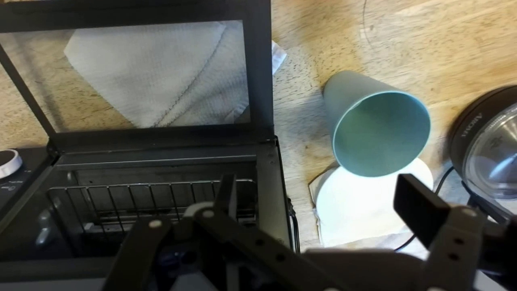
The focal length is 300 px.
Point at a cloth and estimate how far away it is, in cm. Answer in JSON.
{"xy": [164, 70], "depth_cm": 34.8}
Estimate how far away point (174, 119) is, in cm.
37.9
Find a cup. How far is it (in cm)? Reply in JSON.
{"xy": [377, 116], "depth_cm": 32.5}
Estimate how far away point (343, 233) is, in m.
0.494
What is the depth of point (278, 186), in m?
0.323
